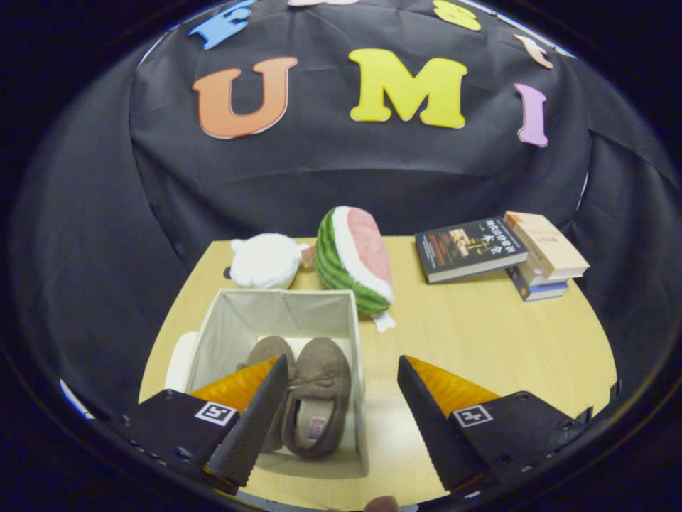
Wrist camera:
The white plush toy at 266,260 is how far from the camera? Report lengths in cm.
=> 43 cm
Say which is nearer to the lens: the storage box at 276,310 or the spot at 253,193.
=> the storage box at 276,310
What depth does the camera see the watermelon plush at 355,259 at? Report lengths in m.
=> 0.39 m
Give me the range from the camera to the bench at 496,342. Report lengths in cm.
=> 34 cm
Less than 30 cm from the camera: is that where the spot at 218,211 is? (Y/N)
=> N
